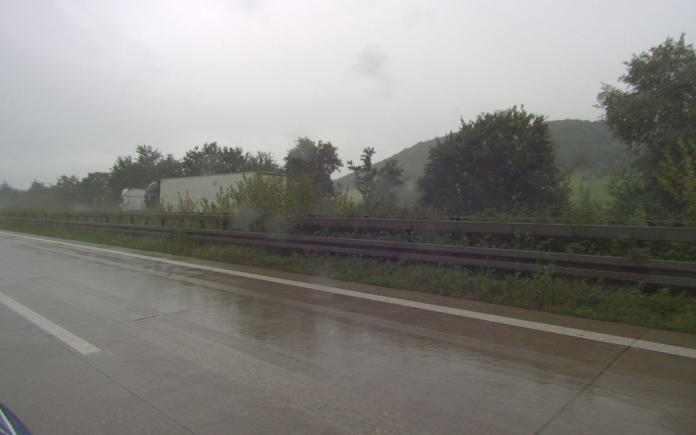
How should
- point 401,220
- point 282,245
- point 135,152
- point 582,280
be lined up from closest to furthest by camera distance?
1. point 582,280
2. point 401,220
3. point 282,245
4. point 135,152

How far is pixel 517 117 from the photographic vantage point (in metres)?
31.3

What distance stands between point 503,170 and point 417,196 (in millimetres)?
8495

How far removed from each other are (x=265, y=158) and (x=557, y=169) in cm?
3257

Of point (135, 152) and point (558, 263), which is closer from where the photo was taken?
point (558, 263)

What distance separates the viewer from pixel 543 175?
3164 centimetres

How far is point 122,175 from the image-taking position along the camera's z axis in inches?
2979

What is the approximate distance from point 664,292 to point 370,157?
35.6 meters

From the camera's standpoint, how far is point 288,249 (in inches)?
417

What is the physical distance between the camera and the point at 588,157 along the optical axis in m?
34.7

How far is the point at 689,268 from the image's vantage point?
5.41 m

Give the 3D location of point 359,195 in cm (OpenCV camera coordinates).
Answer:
(25, -47, 970)

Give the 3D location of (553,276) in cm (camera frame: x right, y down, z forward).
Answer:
(287, 80, 624)

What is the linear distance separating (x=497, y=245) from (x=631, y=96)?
88.5 feet

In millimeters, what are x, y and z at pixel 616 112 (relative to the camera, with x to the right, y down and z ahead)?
(16284, -6196, 26554)

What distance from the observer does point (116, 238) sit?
17990 millimetres

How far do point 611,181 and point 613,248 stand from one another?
1213 inches

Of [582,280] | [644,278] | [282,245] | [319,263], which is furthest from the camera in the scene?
[282,245]

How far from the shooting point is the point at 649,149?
94.7ft

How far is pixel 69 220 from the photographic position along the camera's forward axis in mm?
23212

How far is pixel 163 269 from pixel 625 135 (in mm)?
29072

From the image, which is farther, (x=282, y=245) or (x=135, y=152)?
(x=135, y=152)

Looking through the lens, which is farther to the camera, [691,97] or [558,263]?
[691,97]
